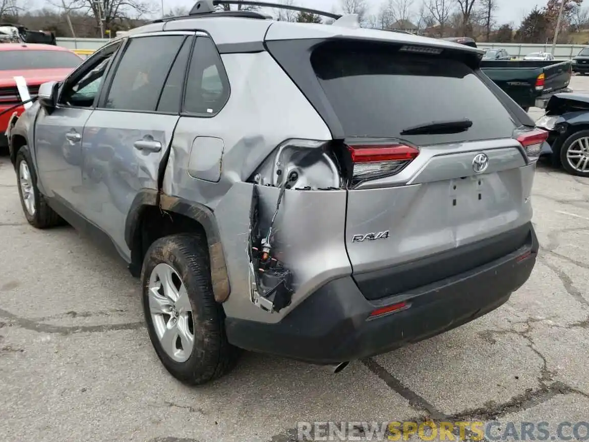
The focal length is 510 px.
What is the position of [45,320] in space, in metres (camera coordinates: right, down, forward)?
(-1.62, 0.65, 3.34)

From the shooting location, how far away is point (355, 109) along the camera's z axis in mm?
2100

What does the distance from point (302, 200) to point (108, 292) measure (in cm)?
239

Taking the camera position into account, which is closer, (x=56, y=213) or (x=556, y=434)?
(x=556, y=434)

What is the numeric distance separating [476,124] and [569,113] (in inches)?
245

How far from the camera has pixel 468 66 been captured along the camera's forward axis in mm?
2767

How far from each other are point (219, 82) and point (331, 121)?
2.37 ft

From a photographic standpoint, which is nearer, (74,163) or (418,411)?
(418,411)

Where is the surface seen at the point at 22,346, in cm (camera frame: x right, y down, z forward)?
(-161, 74, 305)

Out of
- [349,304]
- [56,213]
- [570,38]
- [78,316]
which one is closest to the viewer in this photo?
[349,304]

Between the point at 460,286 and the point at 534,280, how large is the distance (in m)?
2.12

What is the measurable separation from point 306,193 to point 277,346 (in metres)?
0.68

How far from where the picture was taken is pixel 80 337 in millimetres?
3149

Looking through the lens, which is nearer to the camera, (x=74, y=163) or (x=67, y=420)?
(x=67, y=420)

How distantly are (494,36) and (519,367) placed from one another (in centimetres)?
6337

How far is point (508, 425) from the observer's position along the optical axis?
7.97 ft

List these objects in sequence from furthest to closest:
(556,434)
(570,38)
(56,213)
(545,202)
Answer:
(570,38) → (545,202) → (56,213) → (556,434)

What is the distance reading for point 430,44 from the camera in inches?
95.7

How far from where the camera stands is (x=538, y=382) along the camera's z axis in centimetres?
277

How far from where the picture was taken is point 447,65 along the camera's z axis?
2.63 metres

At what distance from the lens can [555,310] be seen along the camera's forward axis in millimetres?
3575

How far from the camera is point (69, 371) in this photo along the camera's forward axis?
2808 millimetres

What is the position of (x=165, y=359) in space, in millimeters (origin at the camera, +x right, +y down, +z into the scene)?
(-688, 739, 2733)
